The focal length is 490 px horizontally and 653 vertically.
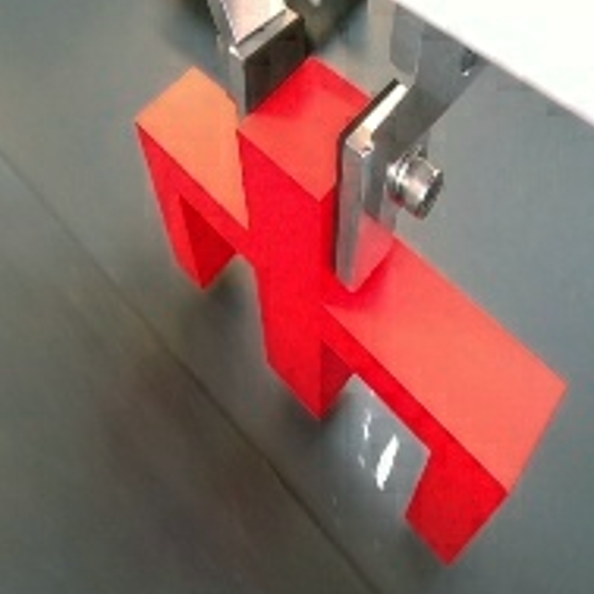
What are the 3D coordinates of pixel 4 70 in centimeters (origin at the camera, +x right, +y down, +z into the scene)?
(-19.6, -11.4, 32.5)

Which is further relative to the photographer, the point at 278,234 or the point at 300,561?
the point at 300,561

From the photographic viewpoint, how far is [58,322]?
20.1 centimetres

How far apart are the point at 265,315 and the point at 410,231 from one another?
0.390 ft

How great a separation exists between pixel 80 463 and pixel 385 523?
12.2 centimetres

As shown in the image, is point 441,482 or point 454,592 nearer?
point 441,482

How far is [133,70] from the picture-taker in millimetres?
323

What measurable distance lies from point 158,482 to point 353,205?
0.341ft

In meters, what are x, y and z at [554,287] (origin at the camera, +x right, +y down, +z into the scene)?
(0.131, -0.004, 0.251)

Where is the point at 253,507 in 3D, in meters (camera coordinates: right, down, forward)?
(-0.016, 0.058, 0.179)

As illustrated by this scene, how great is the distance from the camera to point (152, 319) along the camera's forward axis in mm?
246

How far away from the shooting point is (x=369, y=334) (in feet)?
0.439

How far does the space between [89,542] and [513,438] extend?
11.6 cm

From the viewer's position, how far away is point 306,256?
0.436 ft

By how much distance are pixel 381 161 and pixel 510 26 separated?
0.045 m

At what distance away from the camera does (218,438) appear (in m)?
0.196

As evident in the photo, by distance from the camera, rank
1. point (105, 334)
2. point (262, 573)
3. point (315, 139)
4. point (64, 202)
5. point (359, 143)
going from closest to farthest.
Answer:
point (359, 143)
point (315, 139)
point (262, 573)
point (105, 334)
point (64, 202)

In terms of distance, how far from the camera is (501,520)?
0.204m

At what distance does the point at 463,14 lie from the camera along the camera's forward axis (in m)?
0.068

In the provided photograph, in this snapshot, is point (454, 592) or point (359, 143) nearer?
point (359, 143)

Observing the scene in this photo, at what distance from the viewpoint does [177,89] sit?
0.181m

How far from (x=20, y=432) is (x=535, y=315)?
22.7 cm

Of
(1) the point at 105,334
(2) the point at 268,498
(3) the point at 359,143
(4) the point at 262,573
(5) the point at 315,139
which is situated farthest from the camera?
(1) the point at 105,334
